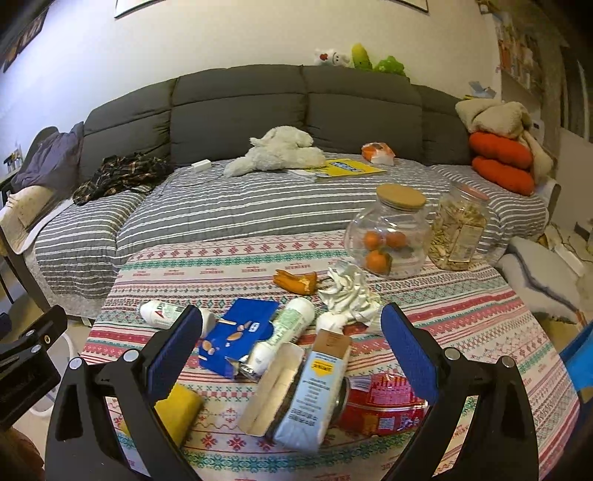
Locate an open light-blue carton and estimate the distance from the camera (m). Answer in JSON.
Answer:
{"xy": [314, 392], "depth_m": 0.159}

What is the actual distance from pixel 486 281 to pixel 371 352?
11.90 inches

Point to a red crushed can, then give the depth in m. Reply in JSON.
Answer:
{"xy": [381, 403], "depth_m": 0.157}

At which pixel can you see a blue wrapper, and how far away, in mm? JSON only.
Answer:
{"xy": [240, 329], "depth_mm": 243}

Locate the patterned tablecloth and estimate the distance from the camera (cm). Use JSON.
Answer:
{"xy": [463, 315], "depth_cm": 26.4}

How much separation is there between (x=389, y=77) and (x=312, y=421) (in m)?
1.29

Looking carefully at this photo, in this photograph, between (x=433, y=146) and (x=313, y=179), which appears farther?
(x=433, y=146)

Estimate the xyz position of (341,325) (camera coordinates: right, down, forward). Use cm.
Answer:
(5.8, 9.4, 25.0)

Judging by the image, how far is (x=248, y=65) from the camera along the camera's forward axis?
2.640ft

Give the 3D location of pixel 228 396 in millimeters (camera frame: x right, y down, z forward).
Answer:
(-67, 162, 199)

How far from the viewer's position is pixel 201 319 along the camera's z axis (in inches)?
4.24

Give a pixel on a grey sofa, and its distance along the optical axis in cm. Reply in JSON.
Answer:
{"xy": [259, 207], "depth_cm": 45.6}

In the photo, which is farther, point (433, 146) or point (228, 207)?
point (433, 146)

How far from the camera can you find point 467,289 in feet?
1.01

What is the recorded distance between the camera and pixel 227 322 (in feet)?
0.85

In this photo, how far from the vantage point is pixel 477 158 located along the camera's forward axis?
2.607ft

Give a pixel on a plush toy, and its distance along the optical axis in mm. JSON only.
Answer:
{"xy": [278, 151], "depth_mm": 591}

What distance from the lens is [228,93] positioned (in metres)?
0.78

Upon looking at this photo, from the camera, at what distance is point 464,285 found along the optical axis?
1.039ft

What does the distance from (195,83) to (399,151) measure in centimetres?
96.7

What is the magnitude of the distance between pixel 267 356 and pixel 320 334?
5.9 centimetres

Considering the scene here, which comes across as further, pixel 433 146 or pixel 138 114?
pixel 433 146

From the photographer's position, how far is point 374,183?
0.53m
